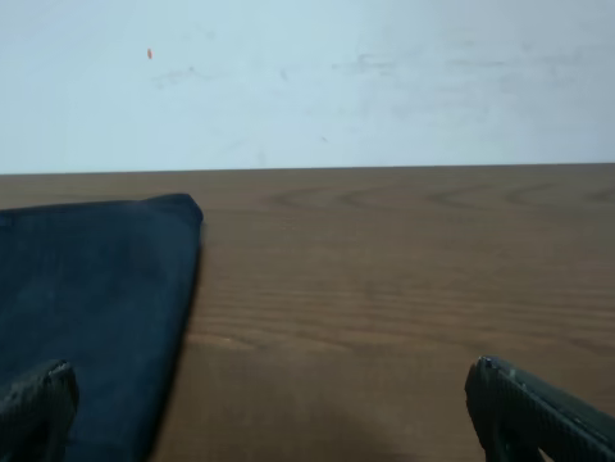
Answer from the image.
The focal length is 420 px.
- the navy garment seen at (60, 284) lateral side vs the fingertips: left
- forward distance from the jaw tips along the gripper's pointing direction to the navy garment: 21.7 centimetres
